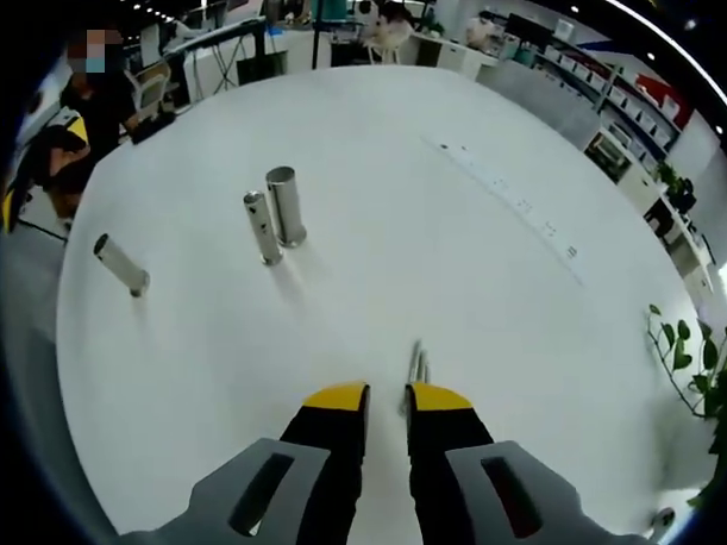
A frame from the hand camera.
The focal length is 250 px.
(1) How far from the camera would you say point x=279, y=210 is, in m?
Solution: It's roughly 0.165 m from the lens.
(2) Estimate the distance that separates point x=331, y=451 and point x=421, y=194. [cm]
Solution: Roughly 23.7 cm.
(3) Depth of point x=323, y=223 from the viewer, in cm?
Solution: The depth is 21.2 cm.
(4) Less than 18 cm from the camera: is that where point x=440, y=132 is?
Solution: no
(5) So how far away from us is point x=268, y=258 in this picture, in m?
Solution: Point x=268, y=258 sits about 0.182 m away.
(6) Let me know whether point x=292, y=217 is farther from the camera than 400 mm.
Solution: no
